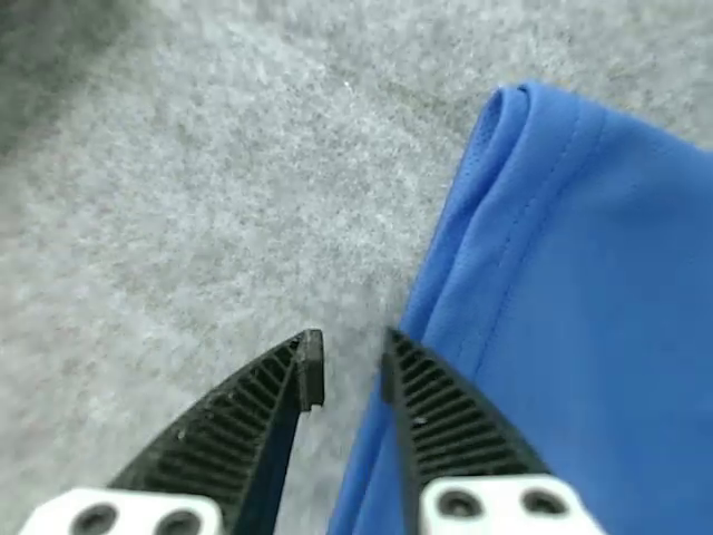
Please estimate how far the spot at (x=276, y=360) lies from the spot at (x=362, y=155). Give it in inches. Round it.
Estimated: 2 inches.
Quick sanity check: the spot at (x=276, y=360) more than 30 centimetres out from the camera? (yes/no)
no
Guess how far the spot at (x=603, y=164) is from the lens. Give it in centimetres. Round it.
The spot at (x=603, y=164) sits about 12 centimetres away.
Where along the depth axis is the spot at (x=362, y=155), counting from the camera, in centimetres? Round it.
Roughly 13 centimetres from the viewpoint.
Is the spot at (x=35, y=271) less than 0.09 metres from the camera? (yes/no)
no
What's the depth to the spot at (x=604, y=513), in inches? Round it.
I'd say 6 inches.
